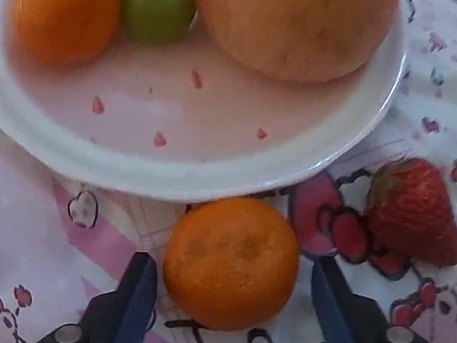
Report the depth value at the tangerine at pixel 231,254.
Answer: 4.0 inches
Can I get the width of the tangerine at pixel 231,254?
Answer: 1.6 inches
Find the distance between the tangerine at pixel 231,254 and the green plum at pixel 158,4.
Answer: 3.8 inches
